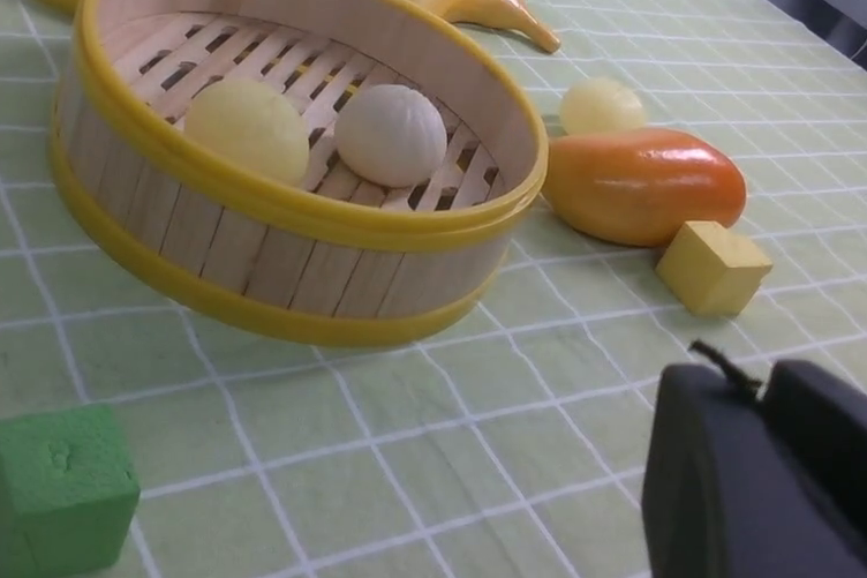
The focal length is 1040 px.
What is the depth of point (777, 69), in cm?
88.9
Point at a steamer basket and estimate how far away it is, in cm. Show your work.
Position in the image: (337, 262)
Edge pixels: (74, 57), (506, 243)
Apparent size = √((506 - 74)² + (243 - 57)²) = 470 px
True size ≈ 18.9 cm
Depth = focal length × true size / apparent size = 1040 × 18.9 / 470 = 41.8 cm
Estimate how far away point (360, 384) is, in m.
0.405
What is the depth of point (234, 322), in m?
0.405
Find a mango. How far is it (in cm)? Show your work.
Position in the image: (639, 181)
Edge pixels: (643, 128), (643, 246)
Apparent size = 246 - 128 = 118 px
True size ≈ 6.1 cm
Depth = focal length × true size / apparent size = 1040 × 6.1 / 118 = 53.8 cm
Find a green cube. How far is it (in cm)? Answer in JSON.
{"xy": [60, 485], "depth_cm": 28.6}
